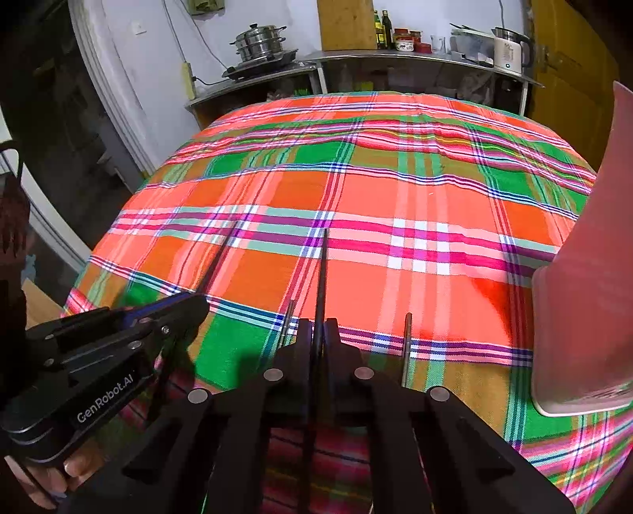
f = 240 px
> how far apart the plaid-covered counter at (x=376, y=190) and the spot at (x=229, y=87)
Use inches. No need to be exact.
47
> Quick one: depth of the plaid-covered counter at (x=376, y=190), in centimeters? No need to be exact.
18
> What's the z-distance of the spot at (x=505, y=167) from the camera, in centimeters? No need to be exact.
17
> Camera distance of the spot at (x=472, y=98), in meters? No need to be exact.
0.91
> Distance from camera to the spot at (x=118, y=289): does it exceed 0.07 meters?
yep
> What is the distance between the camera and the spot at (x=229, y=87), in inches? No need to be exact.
36
